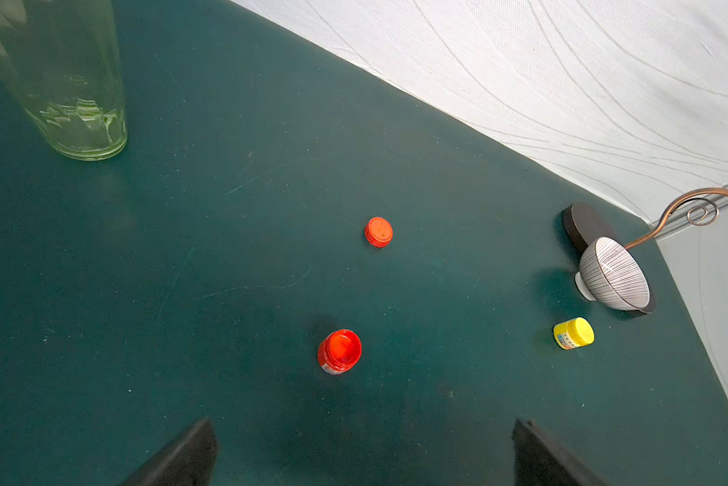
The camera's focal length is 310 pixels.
If the camera had to dodge the small yellow paint jar @ [574, 333], which way should it dodge, right or left? Answer in JSON.
Answer: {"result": "left"}
Which way must the camera pan, left or right, for the small yellow paint jar @ [574, 333] to leave the frame without ever passing the middle? Answer in JSON.
Answer: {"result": "left"}
